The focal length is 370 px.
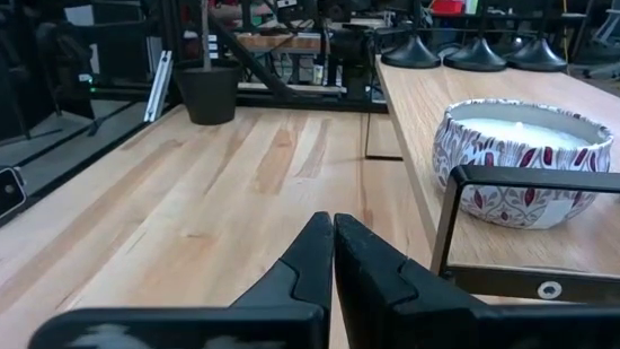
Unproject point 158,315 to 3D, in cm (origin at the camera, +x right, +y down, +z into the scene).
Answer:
(-1.5, 1.4, 3.5)

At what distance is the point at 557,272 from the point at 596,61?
5456 mm

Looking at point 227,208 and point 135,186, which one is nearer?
point 227,208

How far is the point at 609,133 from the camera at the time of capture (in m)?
0.13

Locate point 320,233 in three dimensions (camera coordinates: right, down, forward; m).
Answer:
(0.003, 0.014, 0.091)

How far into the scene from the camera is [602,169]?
0.412 feet

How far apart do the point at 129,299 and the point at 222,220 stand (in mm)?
124

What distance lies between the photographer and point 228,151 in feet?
1.81

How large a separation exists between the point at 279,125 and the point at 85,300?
0.42 meters

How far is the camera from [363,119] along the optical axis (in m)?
0.69

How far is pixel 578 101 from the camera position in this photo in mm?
303

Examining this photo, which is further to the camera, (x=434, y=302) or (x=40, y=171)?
(x=40, y=171)

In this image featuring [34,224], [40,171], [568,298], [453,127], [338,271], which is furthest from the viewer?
[40,171]

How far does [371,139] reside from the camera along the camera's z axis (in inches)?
23.74

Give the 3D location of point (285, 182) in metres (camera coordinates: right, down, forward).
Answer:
(-0.031, 0.010, 0.472)

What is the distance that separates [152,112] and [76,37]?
26.2cm

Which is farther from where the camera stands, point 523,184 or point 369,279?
point 523,184

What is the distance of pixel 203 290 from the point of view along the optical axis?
0.31m

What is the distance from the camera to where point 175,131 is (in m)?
0.62

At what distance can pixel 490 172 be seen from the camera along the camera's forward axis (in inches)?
4.49

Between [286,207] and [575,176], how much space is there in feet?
1.06

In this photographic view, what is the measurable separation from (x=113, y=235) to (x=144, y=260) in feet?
0.19

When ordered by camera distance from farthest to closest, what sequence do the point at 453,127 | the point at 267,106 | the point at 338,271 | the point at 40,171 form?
1. the point at 267,106
2. the point at 40,171
3. the point at 453,127
4. the point at 338,271
